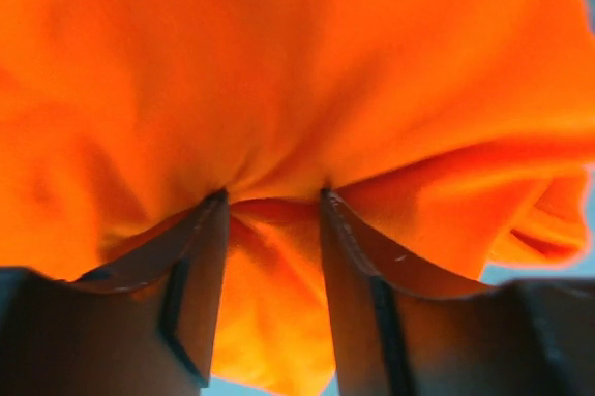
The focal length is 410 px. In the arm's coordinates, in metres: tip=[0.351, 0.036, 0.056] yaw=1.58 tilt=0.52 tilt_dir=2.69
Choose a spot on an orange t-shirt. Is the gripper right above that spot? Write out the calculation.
Orange t-shirt: pixel (143, 57)
Where the gripper would land: (271, 200)
Gap right in the picture: about -0.037 m
Gap up in the picture: about 0.058 m
Picture right, in the arm's axes = (cos(yaw), sin(yaw)) = (cos(1.58), sin(1.58)) = (-0.009, 1.000)
Picture up, in the arm's axes = (-sin(yaw), cos(yaw)) = (-1.000, -0.009)
Move = gap right * picture right + gap up * picture up = -0.037 * (-0.009, 1.000) + 0.058 * (-1.000, -0.009) = (-0.058, -0.038) m
New position = tip + move = (0.351, 0.036) + (-0.058, -0.038) = (0.293, -0.002) m
Distance to move = sqrt((-0.058)^2 + (-0.038)^2) = 0.069 m
Lined up (within 0.02 m)? 0.069 >= 0.02, so no
